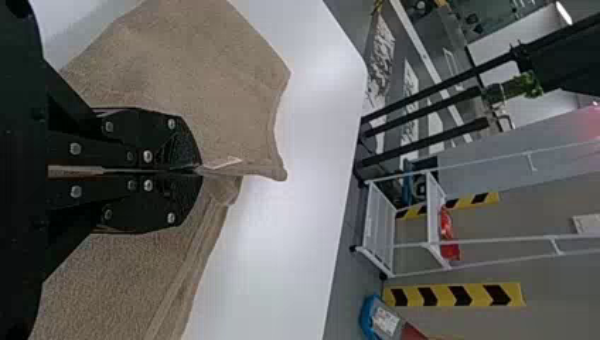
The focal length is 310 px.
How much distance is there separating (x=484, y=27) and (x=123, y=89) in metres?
9.267

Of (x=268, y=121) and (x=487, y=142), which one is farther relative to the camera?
(x=487, y=142)

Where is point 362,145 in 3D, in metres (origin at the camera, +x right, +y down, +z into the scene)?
(0.458, -0.184, 2.414)

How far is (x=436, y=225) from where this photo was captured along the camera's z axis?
1.826 meters

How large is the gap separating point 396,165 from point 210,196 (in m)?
2.652

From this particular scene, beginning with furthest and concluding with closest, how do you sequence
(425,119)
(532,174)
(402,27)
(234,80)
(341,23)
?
(402,27), (425,119), (341,23), (532,174), (234,80)

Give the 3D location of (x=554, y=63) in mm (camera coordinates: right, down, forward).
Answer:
(1229, -520, 1500)

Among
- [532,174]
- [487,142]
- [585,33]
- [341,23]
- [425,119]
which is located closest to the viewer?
[585,33]

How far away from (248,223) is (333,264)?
0.523ft

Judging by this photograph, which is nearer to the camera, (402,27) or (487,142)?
(487,142)

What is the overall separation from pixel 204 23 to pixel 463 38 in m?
9.152

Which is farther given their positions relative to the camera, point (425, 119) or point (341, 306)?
point (425, 119)

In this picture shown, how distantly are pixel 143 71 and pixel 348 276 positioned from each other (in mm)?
1774

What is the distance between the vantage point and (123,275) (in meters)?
0.234

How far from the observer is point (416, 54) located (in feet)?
15.810

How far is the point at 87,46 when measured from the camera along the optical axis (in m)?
0.262

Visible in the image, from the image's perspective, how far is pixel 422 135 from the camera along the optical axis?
12.440 ft

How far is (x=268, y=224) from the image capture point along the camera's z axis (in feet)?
1.203

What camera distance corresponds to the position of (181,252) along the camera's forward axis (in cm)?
27.1

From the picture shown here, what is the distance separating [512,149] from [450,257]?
1012mm

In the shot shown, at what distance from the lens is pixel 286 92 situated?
0.469m

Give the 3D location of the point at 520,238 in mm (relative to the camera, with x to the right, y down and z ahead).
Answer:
(1032, 335, 1458)

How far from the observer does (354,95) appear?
0.652 metres
